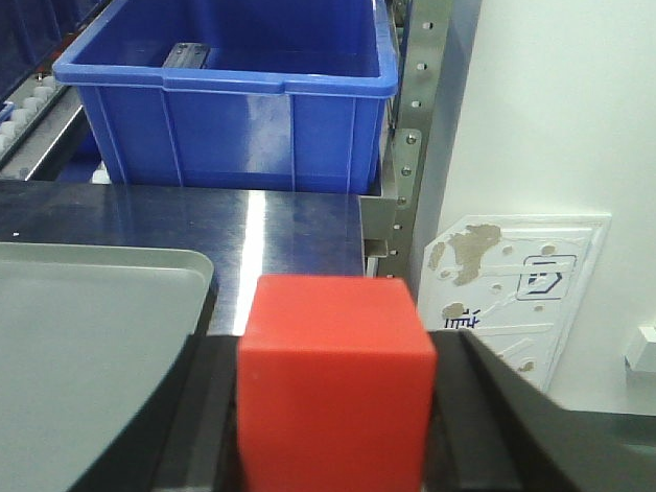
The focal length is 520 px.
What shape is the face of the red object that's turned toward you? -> Roughly square
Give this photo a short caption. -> Gripper camera view of a workstation
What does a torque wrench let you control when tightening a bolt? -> How much torque is applied
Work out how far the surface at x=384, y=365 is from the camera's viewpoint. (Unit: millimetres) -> approximately 82 millimeters
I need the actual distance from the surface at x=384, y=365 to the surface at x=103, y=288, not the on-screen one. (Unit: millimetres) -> approximately 425 millimeters
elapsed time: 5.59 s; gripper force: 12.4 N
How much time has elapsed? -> 5.59 s have elapsed.
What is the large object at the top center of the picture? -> It's a blue open-topped plastic bin.
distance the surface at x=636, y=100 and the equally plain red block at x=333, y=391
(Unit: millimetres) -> approximately 863 millimeters
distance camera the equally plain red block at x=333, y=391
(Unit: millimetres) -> approximately 84 millimeters
